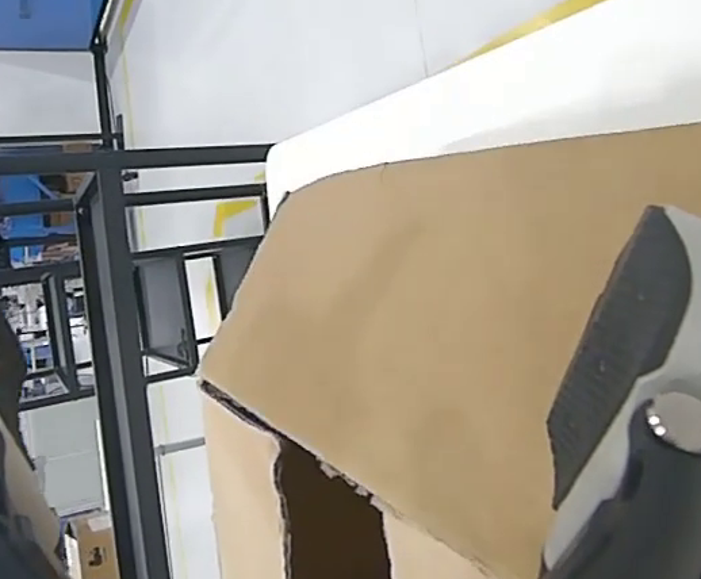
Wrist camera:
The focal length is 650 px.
How far off is the surface at (x=577, y=104) from whoever took this picture?
Options: 0.30 m | 0.19 m | 0.48 m | 0.12 m
0.30 m

what is distance between the surface at (x=508, y=568) and the surface at (x=658, y=489)
Options: 0.03 m | 0.04 m | 0.06 m | 0.10 m
0.06 m

From the camera's viewpoint, is the surface at (x=94, y=259) closer in than the surface at (x=460, y=388)?
Options: Yes | No
No

distance the surface at (x=2, y=536) and the surface at (x=94, y=259)
Options: 1.03 m | 0.58 m
1.03 m

closer one? the surface at (x=508, y=568) / the surface at (x=2, y=536)
Options: the surface at (x=2, y=536) | the surface at (x=508, y=568)
the surface at (x=2, y=536)

Which is the far one, the surface at (x=456, y=322) or the surface at (x=658, y=489)?
Options: the surface at (x=456, y=322) | the surface at (x=658, y=489)
the surface at (x=456, y=322)

